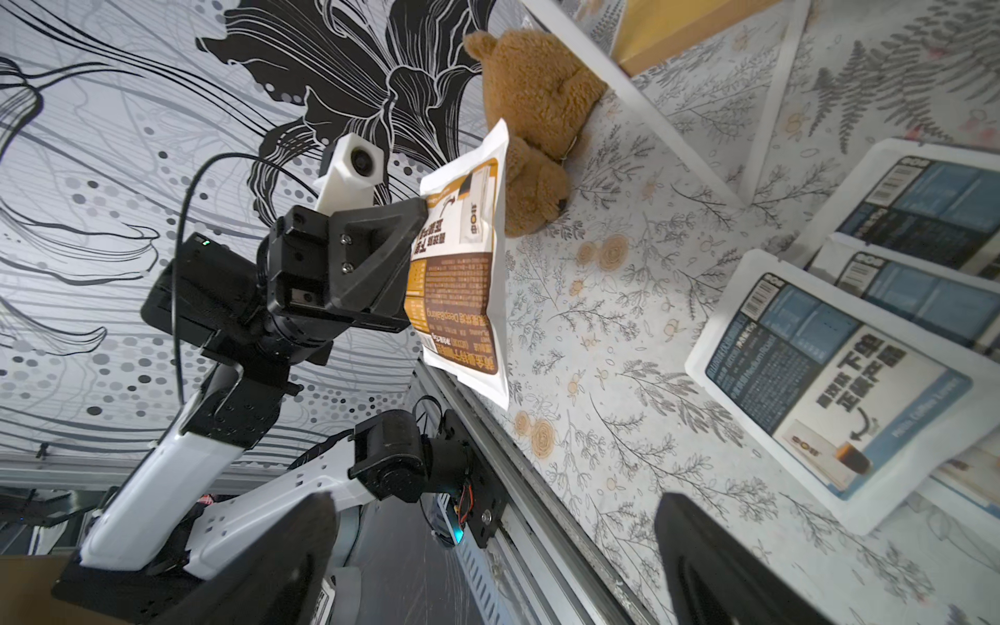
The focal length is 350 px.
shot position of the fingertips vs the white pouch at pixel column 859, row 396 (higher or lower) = lower
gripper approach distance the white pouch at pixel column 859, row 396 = 77 millimetres
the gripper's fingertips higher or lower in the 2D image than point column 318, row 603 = higher
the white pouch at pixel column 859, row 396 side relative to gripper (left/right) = right
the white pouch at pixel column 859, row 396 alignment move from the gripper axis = right: 180 millimetres; down: 24 millimetres
